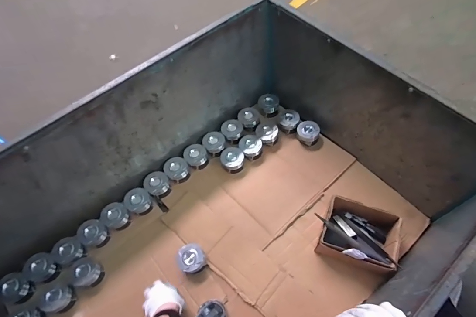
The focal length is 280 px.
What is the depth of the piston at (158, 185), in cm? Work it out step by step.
Opposite edges: (142, 184), (170, 184)
True span ≈ 8.7 cm
Span in pixels = 170 - 142 = 28 px
Distance from the camera = focal length · true span / span in pixels = 280 · 8.7 / 28 = 87.0 cm
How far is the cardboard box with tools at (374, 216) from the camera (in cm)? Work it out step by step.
Opposite edges: (315, 215), (400, 243)
True span ≈ 24.1 cm
Span in pixels = √((400 - 315)² + (243 - 215)²) = 89 px
Distance from the camera = focal length · true span / span in pixels = 280 · 24.1 / 89 = 75.8 cm
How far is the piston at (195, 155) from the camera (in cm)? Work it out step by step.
Opposite edges: (183, 156), (208, 156)
True span ≈ 8.6 cm
Span in pixels = 208 - 183 = 25 px
Distance from the camera = focal length · true span / span in pixels = 280 · 8.6 / 25 = 96.3 cm
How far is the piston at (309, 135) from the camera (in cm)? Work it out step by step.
Opposite edges: (308, 120), (308, 146)
True span ≈ 8.9 cm
Span in pixels = 146 - 120 = 26 px
Distance from the camera = focal length · true span / span in pixels = 280 · 8.9 / 26 = 95.8 cm
